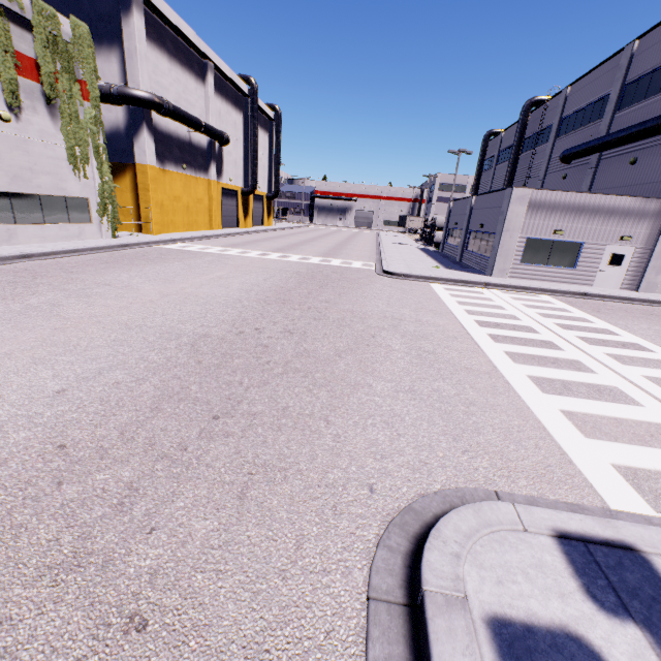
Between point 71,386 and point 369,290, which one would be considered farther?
point 369,290

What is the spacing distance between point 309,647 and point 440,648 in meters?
0.92

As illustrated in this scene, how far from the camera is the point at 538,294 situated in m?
16.7

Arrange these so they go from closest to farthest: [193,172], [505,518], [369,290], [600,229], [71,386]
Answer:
[505,518], [71,386], [369,290], [600,229], [193,172]

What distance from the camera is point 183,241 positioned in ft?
82.9

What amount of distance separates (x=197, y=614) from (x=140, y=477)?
5.59 feet

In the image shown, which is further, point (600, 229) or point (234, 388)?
point (600, 229)

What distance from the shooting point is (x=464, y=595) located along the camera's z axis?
2549 mm

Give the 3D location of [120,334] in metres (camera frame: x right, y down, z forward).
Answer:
(-4.77, 0.08, 7.50)

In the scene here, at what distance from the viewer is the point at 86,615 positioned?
2461 millimetres

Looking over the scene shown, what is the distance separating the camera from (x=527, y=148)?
3631cm

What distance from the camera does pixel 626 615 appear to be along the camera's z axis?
2.53 m

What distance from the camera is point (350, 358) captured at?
287 inches

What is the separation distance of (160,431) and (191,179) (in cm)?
3218

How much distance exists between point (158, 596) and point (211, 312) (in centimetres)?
770

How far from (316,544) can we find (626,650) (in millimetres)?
2359

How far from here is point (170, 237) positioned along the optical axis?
25484mm

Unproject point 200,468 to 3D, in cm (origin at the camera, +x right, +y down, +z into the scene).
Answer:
(-154, 163, 391)

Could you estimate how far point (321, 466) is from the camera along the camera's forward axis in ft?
13.5

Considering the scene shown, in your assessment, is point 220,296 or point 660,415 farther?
point 220,296

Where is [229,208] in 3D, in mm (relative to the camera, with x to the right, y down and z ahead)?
(-12197, -14824, 40031)

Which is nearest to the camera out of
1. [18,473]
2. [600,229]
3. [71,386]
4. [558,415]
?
[18,473]

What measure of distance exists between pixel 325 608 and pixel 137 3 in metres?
32.4
